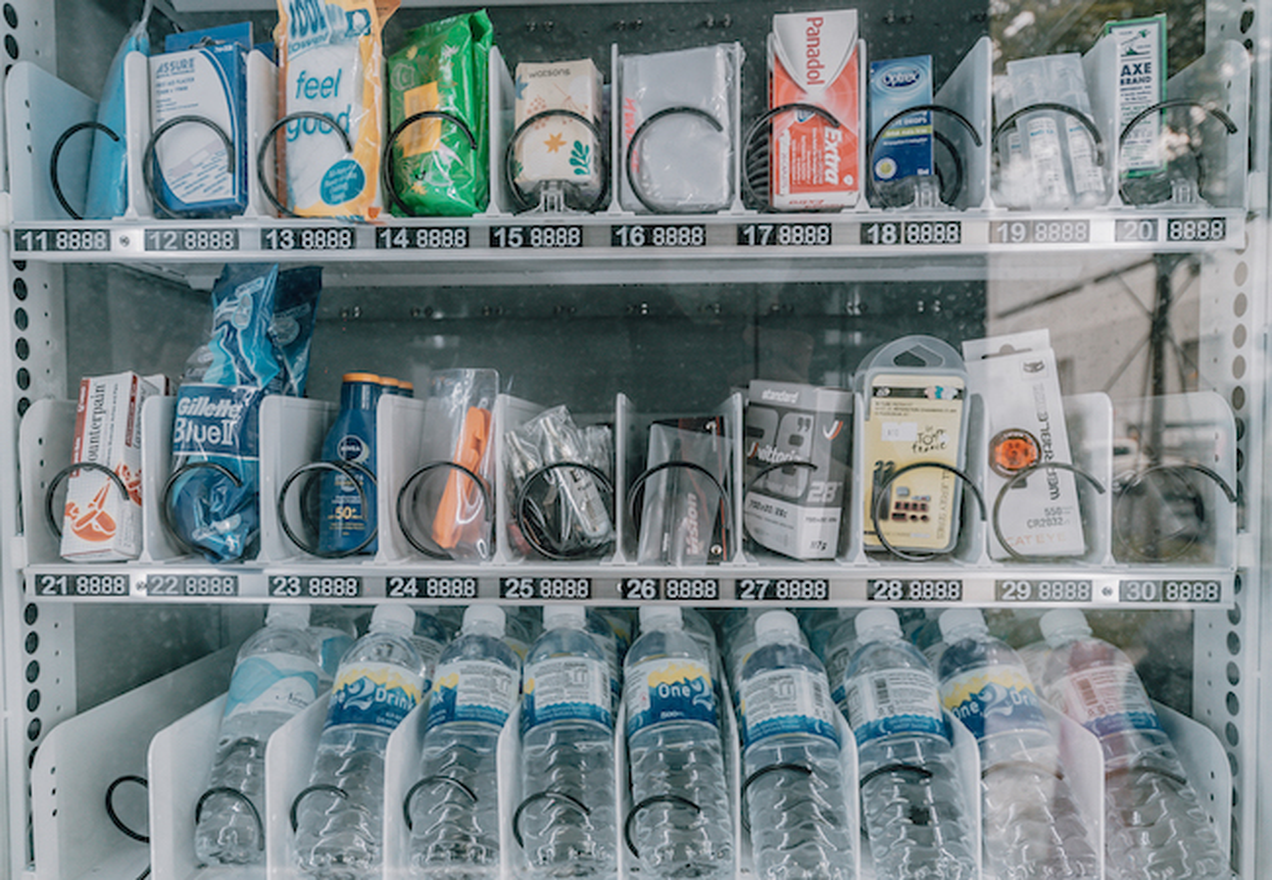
[request] Along the viewing direction, how far away is the orange packaged item located at (822, 85)?
1) 12 cm
2) 27 cm
3) 57 cm
[reply] 3)
[request] Please report the distance between the lens and the green plastic packet located at (434, 140).
1) 37 cm
2) 88 cm
3) 57 cm
[reply] 3)
[request] What depth would a depth sensor at the camera report for the plastic water bottle located at (249, 730)?
1) 37 cm
2) 64 cm
[reply] 2)
[request] What's the camera depth reading for the small white box located at (114, 451)?
1) 60 cm
2) 36 cm
3) 22 cm
[reply] 1)
[request] how far away is the plastic water bottle located at (249, 730) from the cardboard product box located at (1026, 443)
1) 56 cm
2) 103 cm
3) 30 cm
[reply] 1)
[request] Report the depth value at the cardboard product box located at (1026, 443).
1) 15 cm
2) 59 cm
3) 29 cm
[reply] 2)
